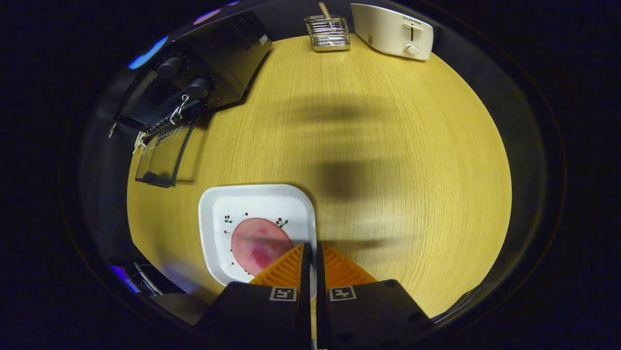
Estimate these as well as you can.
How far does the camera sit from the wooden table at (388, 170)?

About 14.1 centimeters.

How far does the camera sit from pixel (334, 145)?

About 15.3 centimeters.

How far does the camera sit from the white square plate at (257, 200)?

About 15.6 centimeters.

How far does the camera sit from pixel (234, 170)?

About 17.2 centimeters.

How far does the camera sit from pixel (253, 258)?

About 14.2 centimeters.

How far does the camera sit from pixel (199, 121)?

About 20.2 centimeters.

